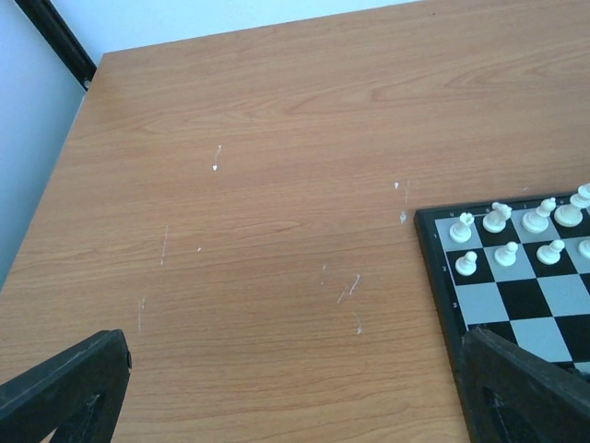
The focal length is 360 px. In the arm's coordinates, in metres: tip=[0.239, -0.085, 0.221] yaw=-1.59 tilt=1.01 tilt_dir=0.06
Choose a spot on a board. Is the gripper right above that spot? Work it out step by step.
Board: at (531, 302)
Where the gripper would land: (329, 419)
Gap right in the picture ~ 0.162 m
Gap up in the picture ~ 0.077 m
Picture right, in the arm's axes = (cos(yaw), sin(yaw)) = (cos(-1.59), sin(-1.59)) = (-0.019, -1.000)
Picture up, in the arm's axes = (-sin(yaw), cos(yaw)) = (1.000, -0.019)
Move = gap right * picture right + gap up * picture up = 0.162 * (-0.019, -1.000) + 0.077 * (1.000, -0.019) = (0.074, -0.163) m
Goal = tip + move = (0.239, -0.085) + (0.074, -0.163) = (0.313, -0.248) m
Length of the move = sqrt(0.074**2 + (-0.163)**2) = 0.179 m
Lined up (within 0.02 m)? 0.179 >= 0.02, so no
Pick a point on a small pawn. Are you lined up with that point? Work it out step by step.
Small pawn: at (549, 253)
Where the gripper would land: (329, 419)
Gap right in the picture ~ 0.184 m
Gap up in the picture ~ 0.113 m
Picture right, in the arm's axes = (cos(yaw), sin(yaw)) = (cos(-1.59), sin(-1.59)) = (-0.019, -1.000)
Picture up, in the arm's axes = (-sin(yaw), cos(yaw)) = (1.000, -0.019)
Move = gap right * picture right + gap up * picture up = 0.184 * (-0.019, -1.000) + 0.113 * (1.000, -0.019) = (0.110, -0.186) m
Goal = tip + move = (0.239, -0.085) + (0.110, -0.186) = (0.349, -0.271) m
Length of the move = sqrt(0.110**2 + (-0.186)**2) = 0.216 m
Lined up (within 0.02 m)? 0.216 >= 0.02, so no
